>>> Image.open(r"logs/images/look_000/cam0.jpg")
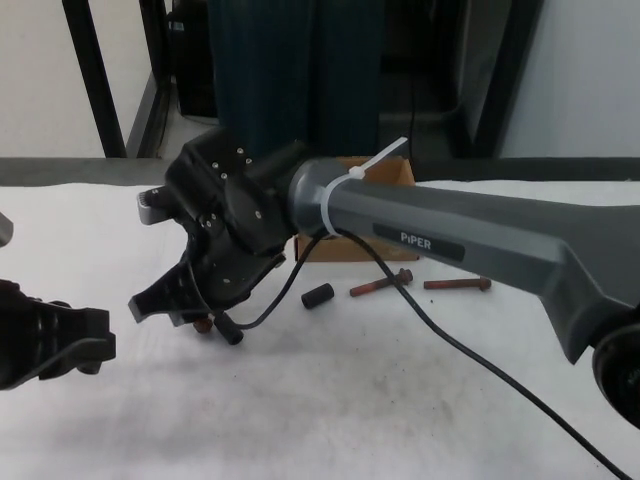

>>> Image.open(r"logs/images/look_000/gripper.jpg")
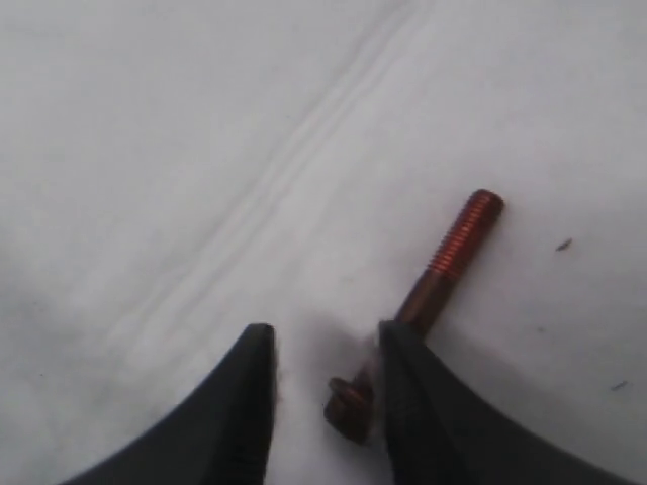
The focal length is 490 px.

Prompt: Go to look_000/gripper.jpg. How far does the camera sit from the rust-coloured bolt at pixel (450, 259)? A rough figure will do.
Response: roughly 0.14 metres

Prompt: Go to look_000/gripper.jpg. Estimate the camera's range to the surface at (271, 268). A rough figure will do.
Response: roughly 0.15 metres

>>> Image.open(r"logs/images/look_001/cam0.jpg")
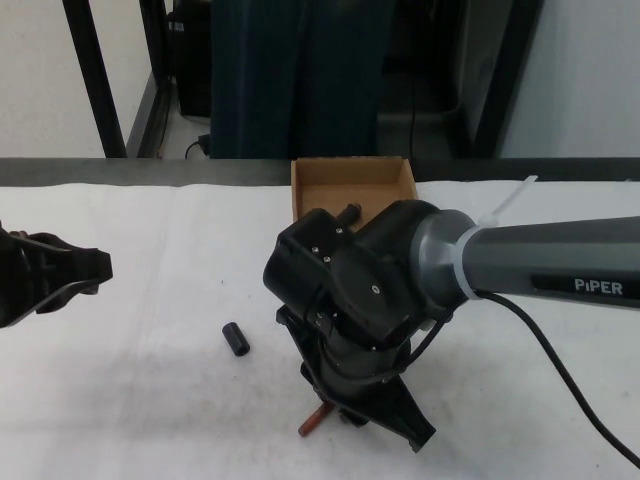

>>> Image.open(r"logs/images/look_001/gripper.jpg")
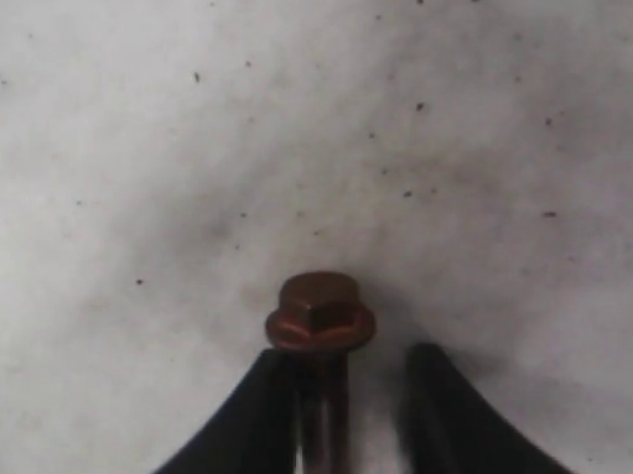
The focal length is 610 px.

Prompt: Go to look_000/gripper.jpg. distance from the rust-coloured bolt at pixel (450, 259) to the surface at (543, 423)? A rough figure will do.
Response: roughly 0.05 metres

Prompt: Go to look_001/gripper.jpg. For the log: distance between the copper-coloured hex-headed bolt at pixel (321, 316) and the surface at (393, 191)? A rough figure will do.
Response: roughly 0.03 metres

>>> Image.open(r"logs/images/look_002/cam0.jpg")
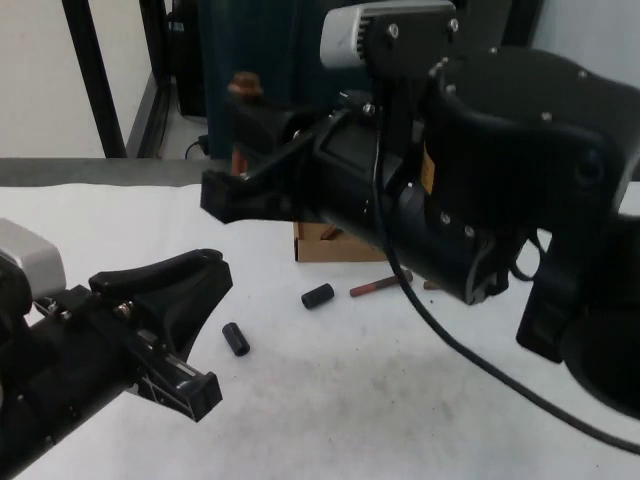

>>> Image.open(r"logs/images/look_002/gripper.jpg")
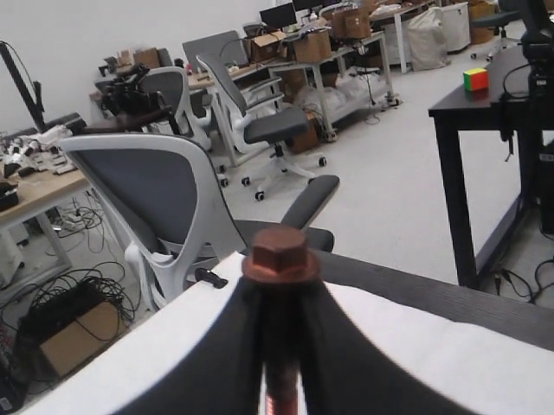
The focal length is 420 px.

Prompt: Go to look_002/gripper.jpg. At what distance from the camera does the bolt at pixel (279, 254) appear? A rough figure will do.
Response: roughly 0.10 metres

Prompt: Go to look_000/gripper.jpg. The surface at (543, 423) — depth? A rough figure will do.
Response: roughly 0.13 metres

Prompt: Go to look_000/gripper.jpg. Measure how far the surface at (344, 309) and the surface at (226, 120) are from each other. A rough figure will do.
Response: roughly 0.07 metres

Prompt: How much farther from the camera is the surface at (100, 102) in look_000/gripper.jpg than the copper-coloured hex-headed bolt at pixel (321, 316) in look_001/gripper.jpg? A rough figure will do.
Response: 0.07 metres

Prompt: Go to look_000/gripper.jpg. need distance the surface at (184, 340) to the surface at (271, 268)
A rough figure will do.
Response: roughly 0.04 metres

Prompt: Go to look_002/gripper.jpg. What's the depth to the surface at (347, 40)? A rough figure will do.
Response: roughly 3.60 metres

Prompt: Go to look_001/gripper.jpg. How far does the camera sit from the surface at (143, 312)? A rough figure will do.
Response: roughly 0.13 metres

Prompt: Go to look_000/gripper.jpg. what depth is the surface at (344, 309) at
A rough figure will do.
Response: roughly 0.15 metres

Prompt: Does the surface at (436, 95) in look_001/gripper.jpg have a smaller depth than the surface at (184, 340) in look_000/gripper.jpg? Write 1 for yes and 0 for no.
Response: 1

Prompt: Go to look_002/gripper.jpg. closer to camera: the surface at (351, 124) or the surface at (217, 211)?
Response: the surface at (217, 211)

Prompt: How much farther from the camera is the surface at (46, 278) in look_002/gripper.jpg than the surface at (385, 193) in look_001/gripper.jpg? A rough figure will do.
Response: 2.46 metres

